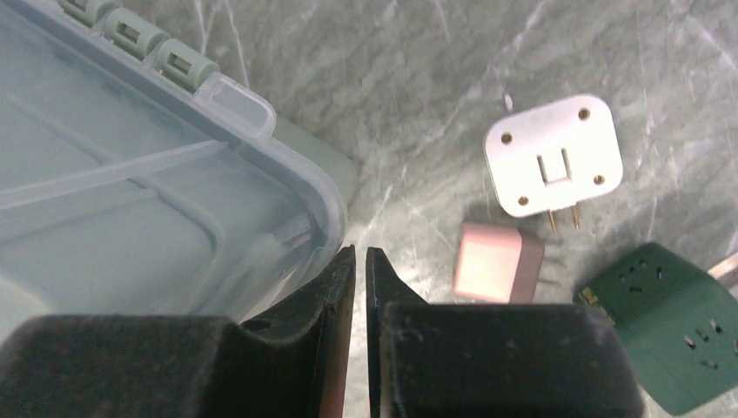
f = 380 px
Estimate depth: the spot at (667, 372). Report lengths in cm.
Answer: 17.6 cm
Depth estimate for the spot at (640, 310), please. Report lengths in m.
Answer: 0.180 m
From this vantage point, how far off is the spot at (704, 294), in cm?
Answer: 16.7 cm
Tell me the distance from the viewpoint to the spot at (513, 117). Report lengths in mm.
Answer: 200 mm
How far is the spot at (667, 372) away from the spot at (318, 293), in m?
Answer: 0.182 m
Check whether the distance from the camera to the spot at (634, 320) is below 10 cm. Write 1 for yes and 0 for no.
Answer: 0
